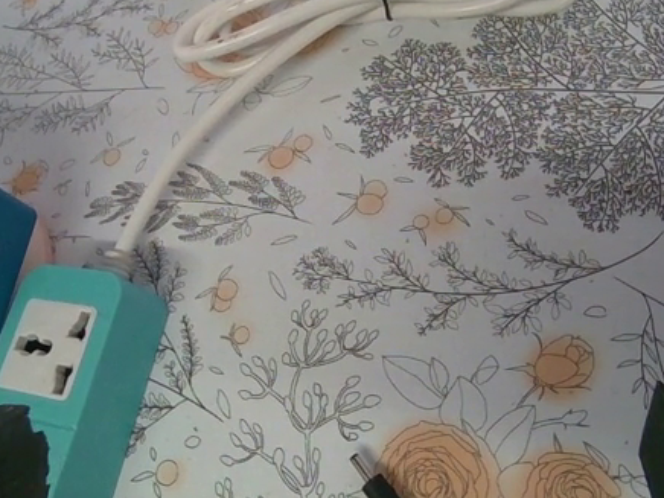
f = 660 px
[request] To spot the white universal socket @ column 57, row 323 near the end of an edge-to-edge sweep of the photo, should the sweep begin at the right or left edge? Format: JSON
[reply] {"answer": "right"}
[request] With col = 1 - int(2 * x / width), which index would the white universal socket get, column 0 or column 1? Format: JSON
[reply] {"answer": "column 1"}
